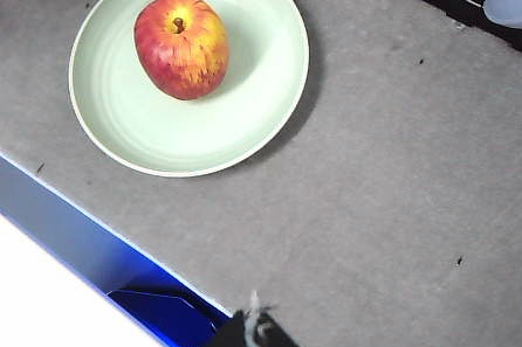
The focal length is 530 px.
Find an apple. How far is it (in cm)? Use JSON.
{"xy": [179, 32], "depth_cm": 39.4}
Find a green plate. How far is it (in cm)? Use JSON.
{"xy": [156, 133], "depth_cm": 43.9}
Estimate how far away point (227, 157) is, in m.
0.42
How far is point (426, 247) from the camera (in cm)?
39.6
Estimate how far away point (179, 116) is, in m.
0.44
